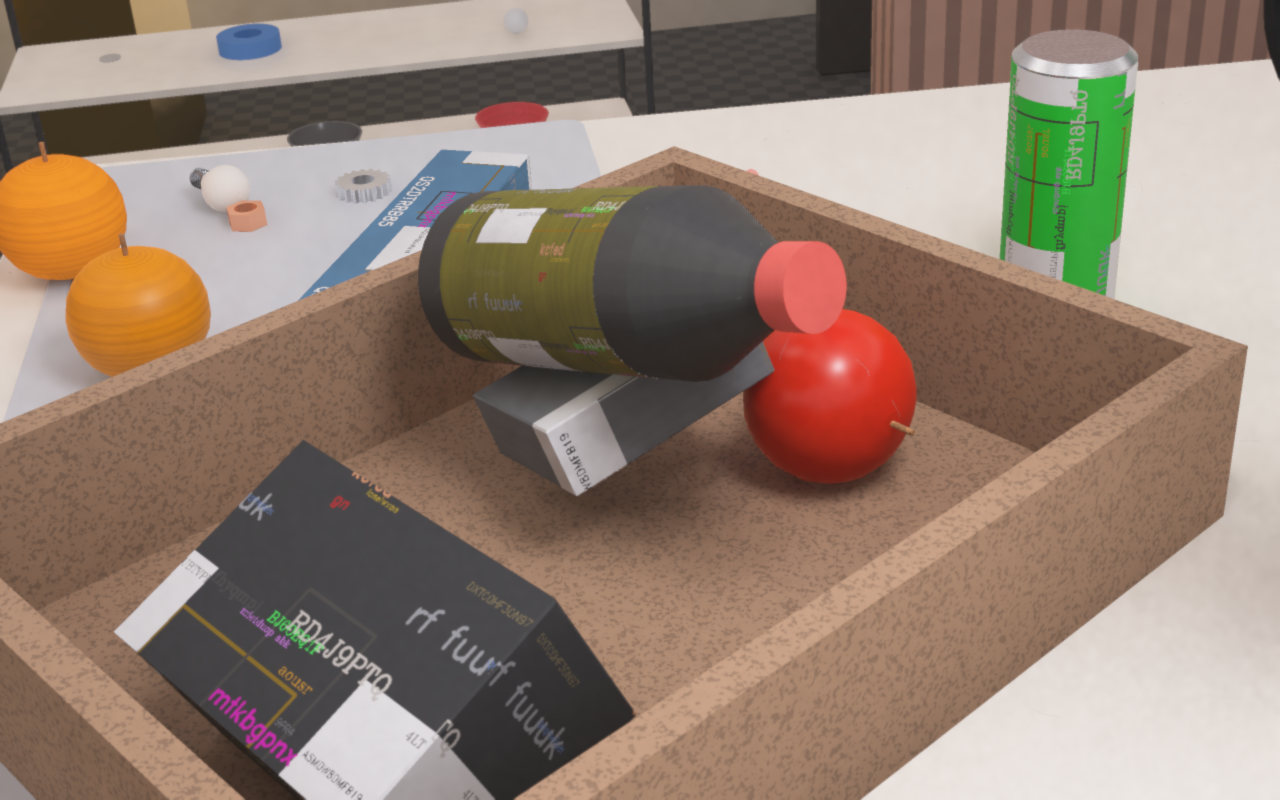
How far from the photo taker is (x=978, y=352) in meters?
0.711

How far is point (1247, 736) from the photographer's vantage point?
1.841ft

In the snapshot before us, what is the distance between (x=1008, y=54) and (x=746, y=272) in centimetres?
178.9

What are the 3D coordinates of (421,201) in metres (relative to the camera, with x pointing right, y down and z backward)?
(-0.110, -0.100, -0.867)

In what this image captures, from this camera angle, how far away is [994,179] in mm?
956

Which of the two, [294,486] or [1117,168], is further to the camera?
[1117,168]

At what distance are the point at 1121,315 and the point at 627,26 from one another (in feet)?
4.537

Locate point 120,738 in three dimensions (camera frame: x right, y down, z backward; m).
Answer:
(-0.143, 0.093, -0.474)

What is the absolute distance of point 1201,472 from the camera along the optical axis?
64.0 centimetres

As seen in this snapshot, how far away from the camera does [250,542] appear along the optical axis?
1.777ft

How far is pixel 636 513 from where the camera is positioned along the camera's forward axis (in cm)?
68.5

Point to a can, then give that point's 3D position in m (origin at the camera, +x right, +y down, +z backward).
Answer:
(1068, 156), at (0.184, -0.104, -0.740)

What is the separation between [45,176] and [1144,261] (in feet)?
1.807

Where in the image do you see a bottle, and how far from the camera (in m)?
(619, 280), 0.582 m

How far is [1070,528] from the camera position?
0.582 meters

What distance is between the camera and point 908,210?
92.7 cm

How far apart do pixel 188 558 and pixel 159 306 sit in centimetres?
25.0

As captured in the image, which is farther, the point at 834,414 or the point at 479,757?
the point at 834,414

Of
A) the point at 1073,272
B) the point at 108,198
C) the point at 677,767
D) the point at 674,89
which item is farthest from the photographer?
the point at 674,89
